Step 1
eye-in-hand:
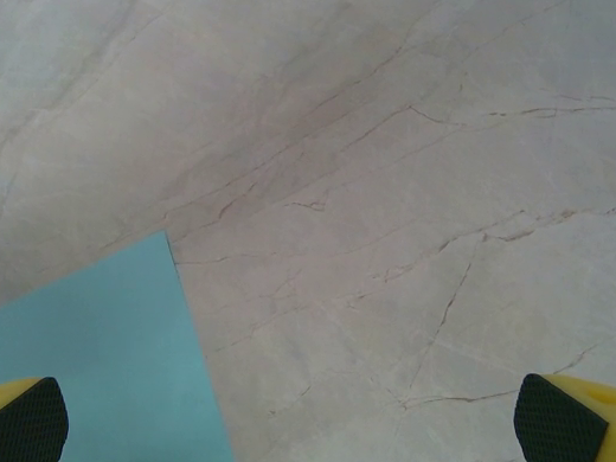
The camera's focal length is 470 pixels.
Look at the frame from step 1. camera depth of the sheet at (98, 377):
26.7 cm
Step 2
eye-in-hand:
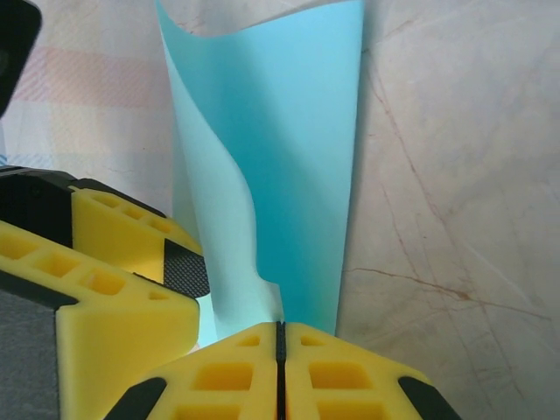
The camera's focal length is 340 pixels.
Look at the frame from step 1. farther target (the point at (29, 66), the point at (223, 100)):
The point at (29, 66)
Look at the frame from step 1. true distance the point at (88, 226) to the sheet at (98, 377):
9.0 cm
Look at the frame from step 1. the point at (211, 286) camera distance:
24.9 cm
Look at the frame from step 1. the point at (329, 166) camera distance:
23.4 cm
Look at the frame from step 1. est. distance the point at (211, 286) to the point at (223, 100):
10.3 cm
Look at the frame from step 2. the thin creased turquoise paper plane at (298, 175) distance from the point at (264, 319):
4.8 cm
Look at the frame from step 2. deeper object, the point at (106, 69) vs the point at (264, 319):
The point at (106, 69)
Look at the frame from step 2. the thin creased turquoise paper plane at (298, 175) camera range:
9.6 cm
